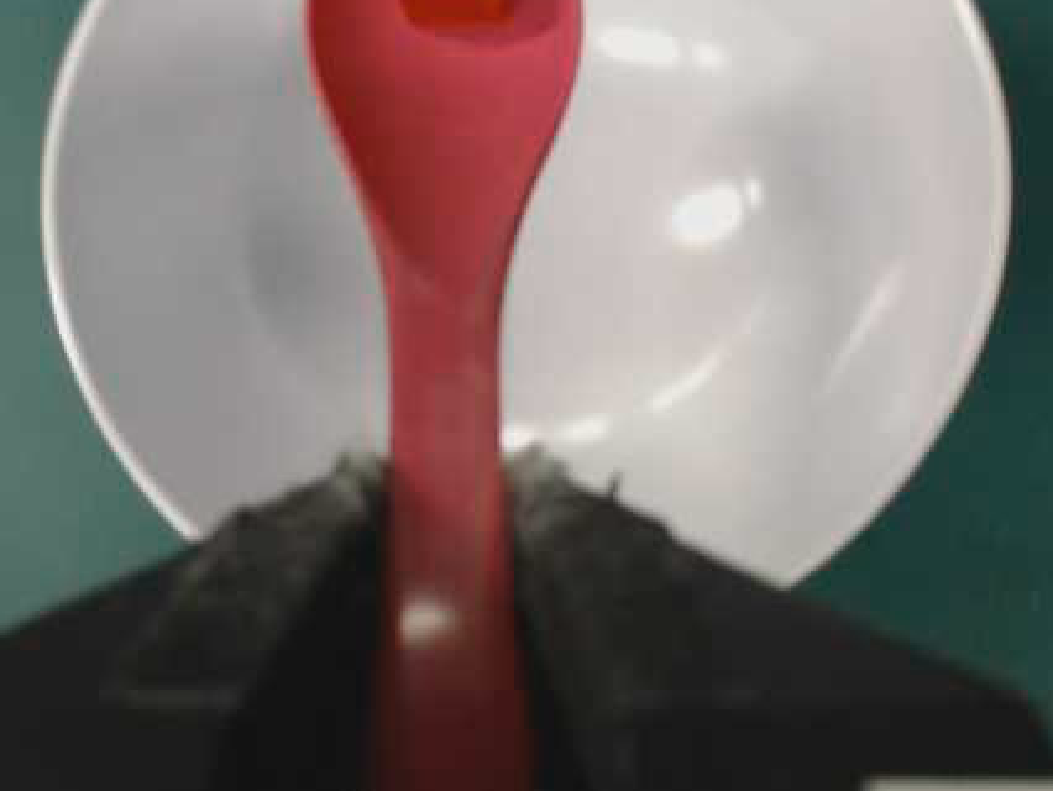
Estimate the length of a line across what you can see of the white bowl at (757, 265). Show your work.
Actual span: about 14.9 cm
Edge pixels: (45, 200), (1007, 200)
Span in the image = 1007 - 45 = 962 px
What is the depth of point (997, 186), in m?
0.242
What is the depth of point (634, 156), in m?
0.308
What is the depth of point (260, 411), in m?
0.285
